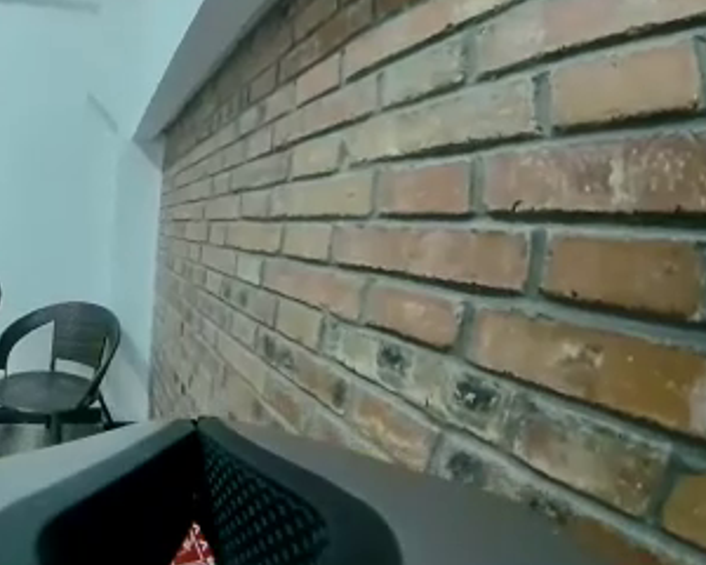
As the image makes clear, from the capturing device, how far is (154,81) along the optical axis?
0.793 m

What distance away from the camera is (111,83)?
1.193 metres

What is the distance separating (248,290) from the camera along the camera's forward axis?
63.6 centimetres

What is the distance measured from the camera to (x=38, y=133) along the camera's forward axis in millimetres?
1018

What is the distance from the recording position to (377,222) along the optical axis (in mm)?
401

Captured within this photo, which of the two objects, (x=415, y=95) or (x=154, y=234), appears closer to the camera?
(x=415, y=95)

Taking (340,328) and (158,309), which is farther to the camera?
(158,309)

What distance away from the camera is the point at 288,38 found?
0.531 m

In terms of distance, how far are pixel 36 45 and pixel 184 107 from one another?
89.8 centimetres

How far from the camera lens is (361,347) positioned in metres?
0.417

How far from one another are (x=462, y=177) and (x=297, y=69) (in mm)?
356

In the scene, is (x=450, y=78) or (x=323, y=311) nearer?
(x=450, y=78)

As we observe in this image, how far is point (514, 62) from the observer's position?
0.274m

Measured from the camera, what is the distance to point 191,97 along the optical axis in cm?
97.0

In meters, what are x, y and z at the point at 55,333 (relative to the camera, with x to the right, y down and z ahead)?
(-1.227, 0.255, 1.145)

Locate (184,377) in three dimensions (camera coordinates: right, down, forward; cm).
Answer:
(-46.8, 29.1, 94.3)

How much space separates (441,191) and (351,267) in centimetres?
14.1

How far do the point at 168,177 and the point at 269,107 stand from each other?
857mm

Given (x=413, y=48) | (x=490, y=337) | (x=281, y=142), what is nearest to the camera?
(x=490, y=337)

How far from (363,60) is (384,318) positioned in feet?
0.997

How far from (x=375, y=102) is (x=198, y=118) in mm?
766

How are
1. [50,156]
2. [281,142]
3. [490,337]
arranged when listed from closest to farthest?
1. [490,337]
2. [281,142]
3. [50,156]

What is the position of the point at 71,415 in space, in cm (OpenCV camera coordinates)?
(-128.8, 70.6, 130.9)
